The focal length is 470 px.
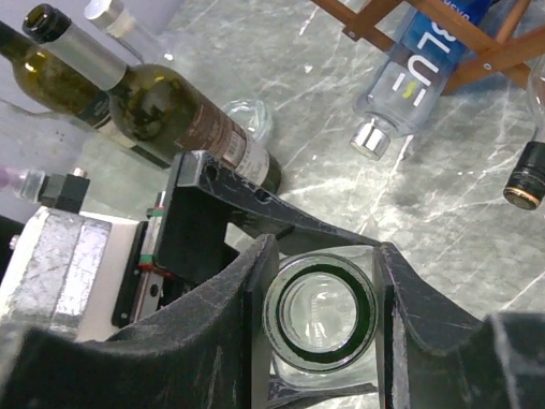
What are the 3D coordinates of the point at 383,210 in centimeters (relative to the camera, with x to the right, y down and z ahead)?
(11.7, 0.7, 47.8)

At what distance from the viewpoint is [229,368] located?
0.09m

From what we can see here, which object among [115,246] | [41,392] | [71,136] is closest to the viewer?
[41,392]

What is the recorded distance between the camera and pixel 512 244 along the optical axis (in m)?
0.40

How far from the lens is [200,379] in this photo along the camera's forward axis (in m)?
0.07

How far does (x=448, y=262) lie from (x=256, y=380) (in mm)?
353

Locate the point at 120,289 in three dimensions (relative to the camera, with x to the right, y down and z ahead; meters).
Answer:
(-0.064, 0.036, 0.214)

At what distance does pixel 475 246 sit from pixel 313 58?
333 millimetres

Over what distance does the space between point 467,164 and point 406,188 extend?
6.7cm

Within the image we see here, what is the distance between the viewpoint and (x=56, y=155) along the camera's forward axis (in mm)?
473

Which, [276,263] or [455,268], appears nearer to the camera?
[276,263]

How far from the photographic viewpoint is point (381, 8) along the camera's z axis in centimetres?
40.3

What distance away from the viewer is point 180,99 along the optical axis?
0.43 meters

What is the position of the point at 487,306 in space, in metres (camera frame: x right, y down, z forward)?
(0.190, 0.091, 0.391)

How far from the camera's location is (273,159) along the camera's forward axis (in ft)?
1.80

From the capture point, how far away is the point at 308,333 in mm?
130

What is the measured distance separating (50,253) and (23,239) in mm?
12

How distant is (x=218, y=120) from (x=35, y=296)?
0.30 m

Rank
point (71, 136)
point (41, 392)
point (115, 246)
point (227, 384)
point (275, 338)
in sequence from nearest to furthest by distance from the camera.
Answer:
point (41, 392)
point (227, 384)
point (275, 338)
point (115, 246)
point (71, 136)

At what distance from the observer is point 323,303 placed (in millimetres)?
131

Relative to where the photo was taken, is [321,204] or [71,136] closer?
[71,136]

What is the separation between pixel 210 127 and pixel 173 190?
228 millimetres
